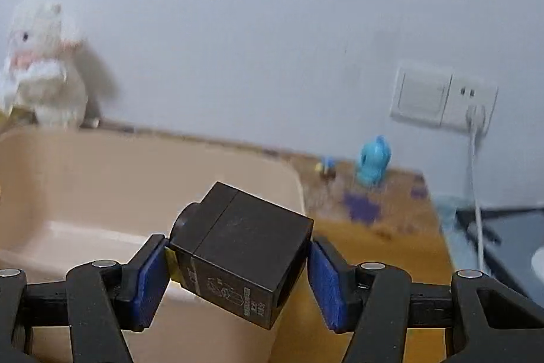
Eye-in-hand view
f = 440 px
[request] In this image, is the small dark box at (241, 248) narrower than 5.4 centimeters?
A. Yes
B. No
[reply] A. Yes
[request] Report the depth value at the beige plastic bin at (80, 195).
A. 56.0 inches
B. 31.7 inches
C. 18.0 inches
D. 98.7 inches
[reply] C. 18.0 inches
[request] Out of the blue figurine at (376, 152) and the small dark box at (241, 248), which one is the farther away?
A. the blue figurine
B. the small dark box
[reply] A. the blue figurine
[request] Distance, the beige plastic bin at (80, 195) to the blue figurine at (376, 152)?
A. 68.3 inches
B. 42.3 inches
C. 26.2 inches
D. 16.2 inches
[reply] D. 16.2 inches
